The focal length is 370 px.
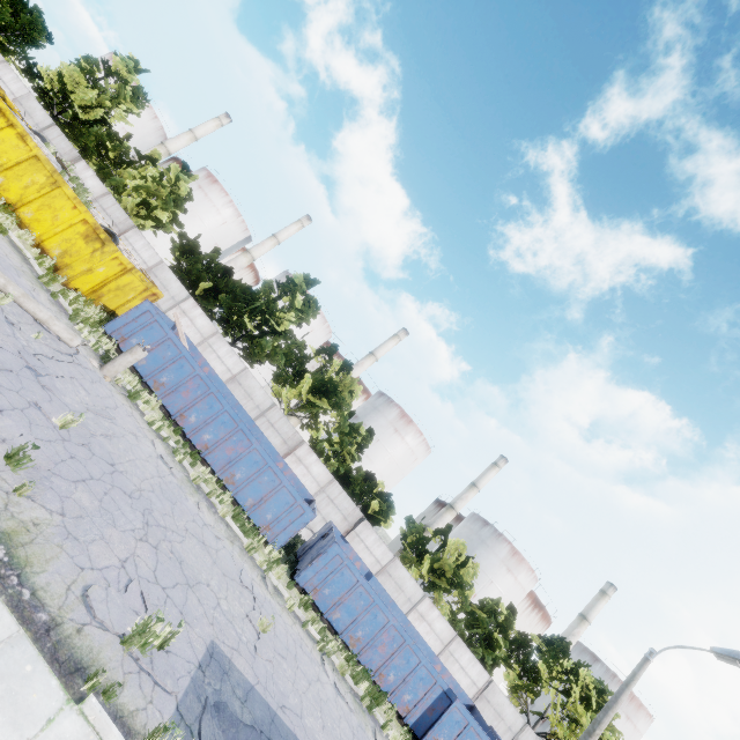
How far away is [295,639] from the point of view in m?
11.2

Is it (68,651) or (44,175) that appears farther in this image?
(44,175)

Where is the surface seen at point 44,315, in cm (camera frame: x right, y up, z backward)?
(-939, 159, -1068)

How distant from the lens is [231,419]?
51.0ft

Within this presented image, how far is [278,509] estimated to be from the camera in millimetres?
15148

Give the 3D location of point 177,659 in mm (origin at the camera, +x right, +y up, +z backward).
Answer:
(-3287, -4945, -6316)

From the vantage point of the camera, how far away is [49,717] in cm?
402

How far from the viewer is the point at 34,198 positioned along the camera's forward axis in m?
15.7

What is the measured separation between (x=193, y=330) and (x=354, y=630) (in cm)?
1837

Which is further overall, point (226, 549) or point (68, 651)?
point (226, 549)

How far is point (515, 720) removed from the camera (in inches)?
835

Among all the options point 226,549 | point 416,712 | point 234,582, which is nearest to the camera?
point 234,582

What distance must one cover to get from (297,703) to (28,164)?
22504mm

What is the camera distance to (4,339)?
8.45 meters

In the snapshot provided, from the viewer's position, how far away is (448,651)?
21531 millimetres

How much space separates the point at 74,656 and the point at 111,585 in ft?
4.93

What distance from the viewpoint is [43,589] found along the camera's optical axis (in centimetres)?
502

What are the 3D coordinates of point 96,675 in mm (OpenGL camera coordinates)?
(-3435, -3842, -4648)

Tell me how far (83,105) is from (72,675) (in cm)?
3575

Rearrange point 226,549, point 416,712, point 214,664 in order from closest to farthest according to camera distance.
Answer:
point 214,664
point 226,549
point 416,712

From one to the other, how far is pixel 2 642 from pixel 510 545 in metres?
59.0

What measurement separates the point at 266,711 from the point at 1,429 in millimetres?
7367

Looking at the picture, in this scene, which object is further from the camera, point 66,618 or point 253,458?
point 253,458
